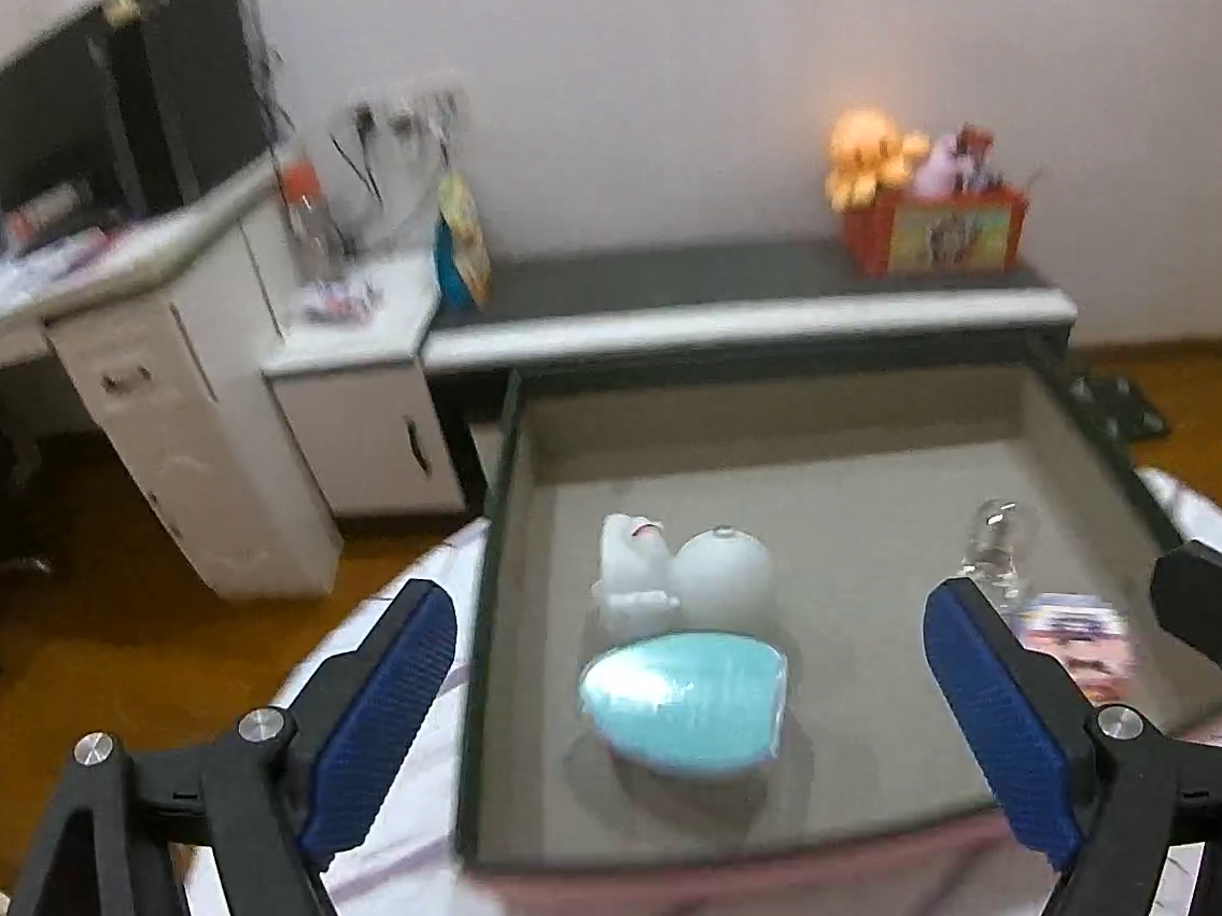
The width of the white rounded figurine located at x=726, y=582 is 0.036 m.
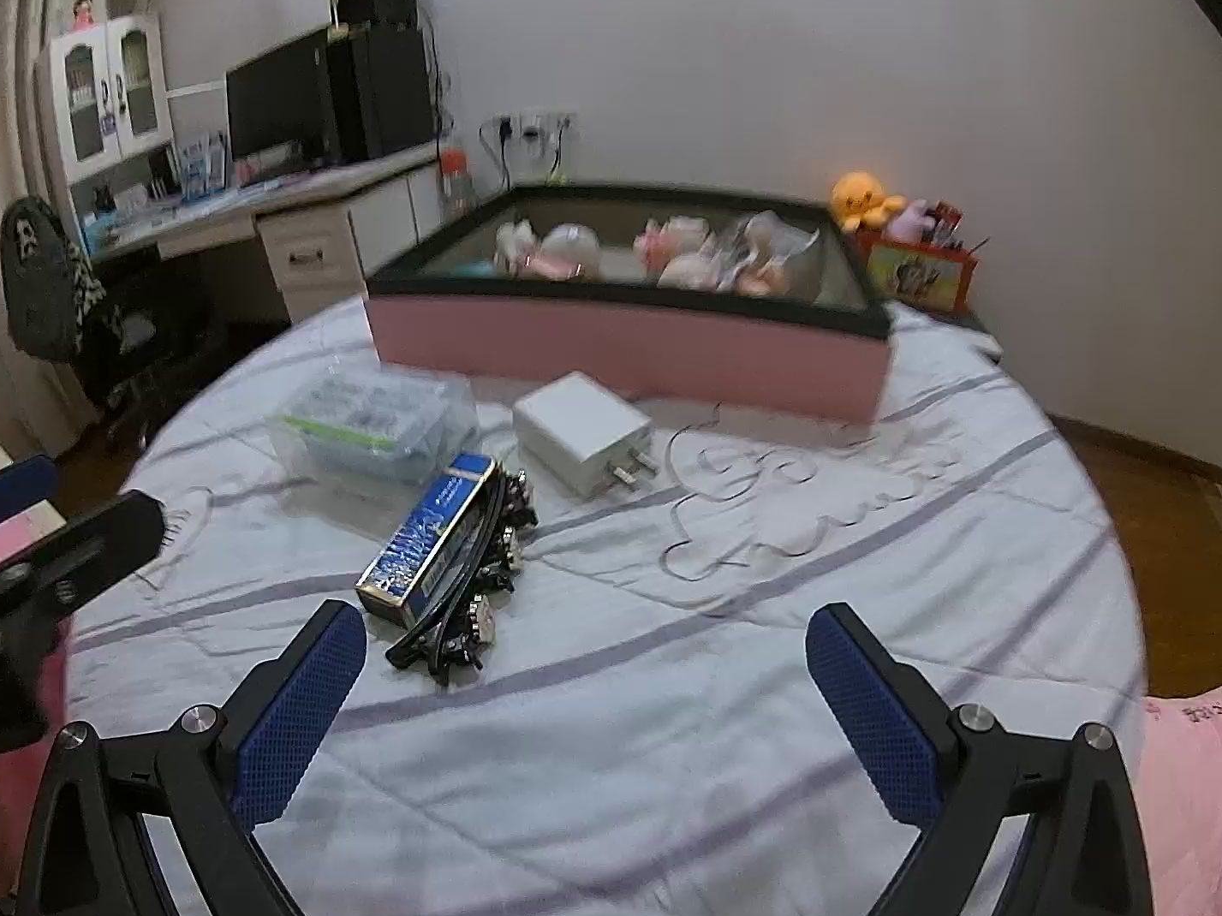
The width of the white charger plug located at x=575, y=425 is 0.057 m.
